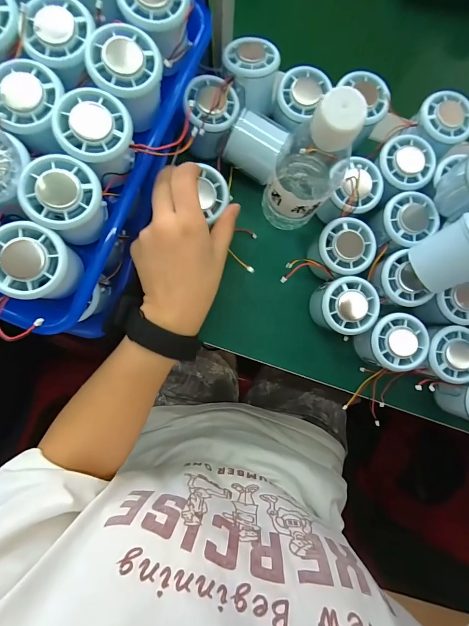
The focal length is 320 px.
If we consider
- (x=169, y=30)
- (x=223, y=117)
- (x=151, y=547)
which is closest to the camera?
(x=151, y=547)

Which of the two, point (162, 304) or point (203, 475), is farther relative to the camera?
point (203, 475)

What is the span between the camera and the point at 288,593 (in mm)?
220

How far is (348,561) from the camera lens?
253 mm

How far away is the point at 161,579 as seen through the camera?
0.207 metres

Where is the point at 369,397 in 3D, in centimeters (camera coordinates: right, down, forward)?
(14.8, 9.2, 34.7)

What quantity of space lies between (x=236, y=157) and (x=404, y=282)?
0.221 metres

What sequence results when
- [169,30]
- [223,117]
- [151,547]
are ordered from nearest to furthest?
[151,547], [169,30], [223,117]

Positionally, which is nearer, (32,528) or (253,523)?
(32,528)

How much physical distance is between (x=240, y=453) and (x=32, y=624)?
272 mm

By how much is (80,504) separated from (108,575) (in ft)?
0.243

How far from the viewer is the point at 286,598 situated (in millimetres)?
216

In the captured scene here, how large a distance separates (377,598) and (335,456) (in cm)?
26.7

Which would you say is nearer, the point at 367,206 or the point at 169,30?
the point at 169,30

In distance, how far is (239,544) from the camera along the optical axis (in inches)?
9.93

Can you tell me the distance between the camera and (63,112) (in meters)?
0.240

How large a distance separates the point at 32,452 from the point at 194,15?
42.6 centimetres

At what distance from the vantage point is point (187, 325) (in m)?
0.276

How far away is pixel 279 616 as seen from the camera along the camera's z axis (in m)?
0.204

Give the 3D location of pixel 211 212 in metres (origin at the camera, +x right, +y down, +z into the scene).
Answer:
(-0.023, -0.097, 0.306)

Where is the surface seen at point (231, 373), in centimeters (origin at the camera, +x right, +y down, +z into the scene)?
(-0.5, 11.1, 58.2)

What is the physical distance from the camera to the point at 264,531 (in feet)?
0.901

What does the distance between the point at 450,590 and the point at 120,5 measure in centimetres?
100.9
